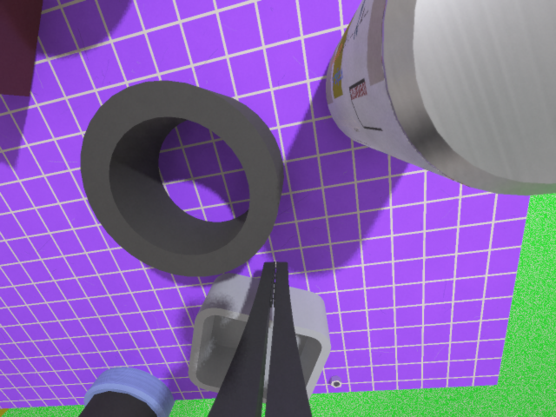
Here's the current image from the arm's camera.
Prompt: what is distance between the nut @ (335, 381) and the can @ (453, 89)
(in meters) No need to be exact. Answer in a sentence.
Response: The straight-line distance between the nut @ (335, 381) and the can @ (453, 89) is 0.27 m.

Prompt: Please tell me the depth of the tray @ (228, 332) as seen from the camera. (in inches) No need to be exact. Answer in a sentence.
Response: Along the camera's viewing axis, the tray @ (228, 332) is 9 in out.

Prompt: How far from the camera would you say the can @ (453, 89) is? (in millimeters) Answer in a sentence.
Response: The estimated depth of the can @ (453, 89) from the camera is 46 mm.

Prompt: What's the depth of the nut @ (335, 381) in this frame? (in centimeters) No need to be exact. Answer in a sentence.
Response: The range from the camera to the nut @ (335, 381) is 23 cm.

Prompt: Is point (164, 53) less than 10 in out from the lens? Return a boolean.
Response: true

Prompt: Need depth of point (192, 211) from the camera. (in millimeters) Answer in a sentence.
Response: Looking through the camera, point (192, 211) is about 182 mm away.

